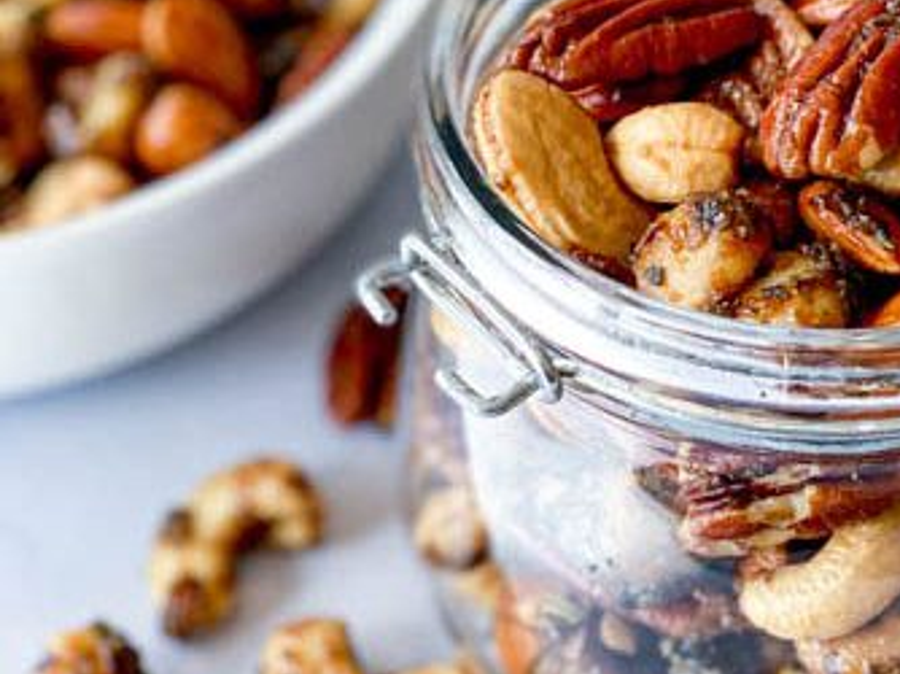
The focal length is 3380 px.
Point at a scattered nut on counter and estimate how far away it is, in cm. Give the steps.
Position in the image: (227, 537)
Opposite edges: (157, 605), (300, 470)
Apparent size = √((300 − 157)² + (605 − 470)²) = 197 px
True size ≈ 2.7 cm
Depth = focal length × true size ÷ apparent size = 3380 × 2.7 ÷ 197 = 46.3 cm
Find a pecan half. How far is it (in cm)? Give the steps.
Position in the image: (637, 31)
Opposite edges: (513, 52), (755, 12)
Apparent size = √((755 − 513)² + (52 − 12)²) = 245 px
True size ≈ 3.0 cm
Depth = focal length × true size ÷ apparent size = 3380 × 3.0 ÷ 245 = 41.4 cm
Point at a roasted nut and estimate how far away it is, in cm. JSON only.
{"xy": [769, 500], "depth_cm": 39.6}
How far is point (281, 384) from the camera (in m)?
0.503
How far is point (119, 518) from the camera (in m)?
0.482
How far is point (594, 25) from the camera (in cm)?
41.2
